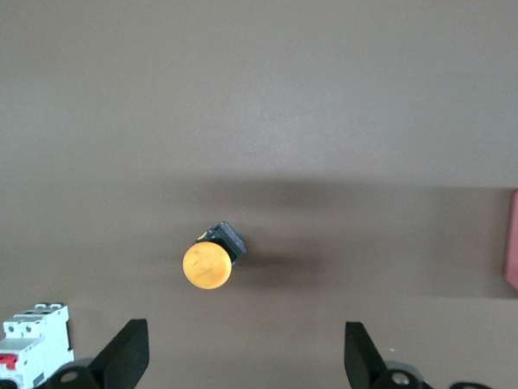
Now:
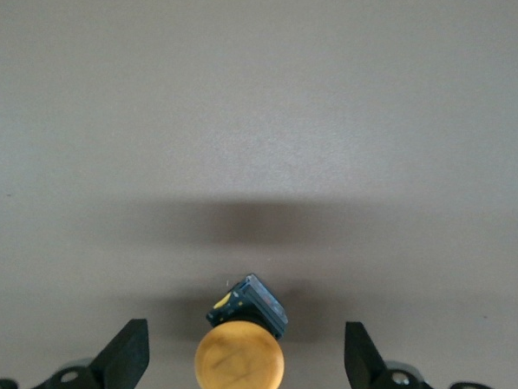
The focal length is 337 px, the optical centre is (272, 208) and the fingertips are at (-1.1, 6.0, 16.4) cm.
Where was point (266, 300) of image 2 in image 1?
[232, 238]
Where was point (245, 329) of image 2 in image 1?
[210, 246]
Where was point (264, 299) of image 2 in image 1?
[230, 237]
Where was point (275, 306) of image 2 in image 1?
[238, 242]
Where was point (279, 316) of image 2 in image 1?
[239, 247]
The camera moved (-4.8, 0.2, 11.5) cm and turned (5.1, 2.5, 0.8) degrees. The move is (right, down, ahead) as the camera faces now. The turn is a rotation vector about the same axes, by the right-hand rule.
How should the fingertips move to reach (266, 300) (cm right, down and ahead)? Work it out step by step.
In image 1: (232, 238)
Lens distortion: small
With the camera's turn undone = (232, 238) rotated by (-5.1, -2.5, -0.8) degrees = (217, 270)
Disparity in x = 217 - 266 = -49 px
Pixels from centre = 217 - 272 = -55 px
Depth = (focal length * move right - pixels from centre * move ahead) / disparity = (337 * (-4.8) - (-55) * 11.5) / (-49) = (-1617.6 - (-632.5)) / (-49) = -985.1 / (-49) = 20.1 cm
Right of the camera = (x - centre x) * depth / focal length = (266 - 272) * 20.1 / 337 = -0.4 cm
Down from the camera = (y - centre y) * depth / focal length = (300 - 208) * 20.1 / 337 = 5.5 cm
From the fingertips = (right, down, depth) - fingertips = (-0.4, 5.5, 20.1) - (-1.1, 6.0, 16.4) = (0.7, -0.5, 3.7) cm
Between the fingers? no
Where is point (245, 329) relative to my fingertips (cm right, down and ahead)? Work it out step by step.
In image 1: (210, 246)
Lens distortion: small
With the camera's turn undone = (210, 246) rotated by (-5.1, -2.5, -0.8) degrees = (194, 278)
Disparity in x = 194 - 245 = -51 px
Pixels from centre = 194 - 272 = -78 px
Depth = (focal length * move right - pixels from centre * move ahead) / disparity = (337 * (-4.8) - (-78) * 11.5) / (-51) = (-1617.6 - (-897)) / (-51) = -720.6 / (-51) = 14.1 cm
Right of the camera = (x - centre x) * depth / focal length = (245 - 272) * 14.1 / 337 = -1.1 cm
Down from the camera = (y - centre y) * depth / focal length = (329 - 208) * 14.1 / 337 = 5.1 cm
From the fingertips = (right, down, depth) - fingertips = (-1.1, 5.1, 14.1) - (-1.1, 6.0, 16.4) = (0.0, -0.9, -2.3) cm
Between the fingers? maybe
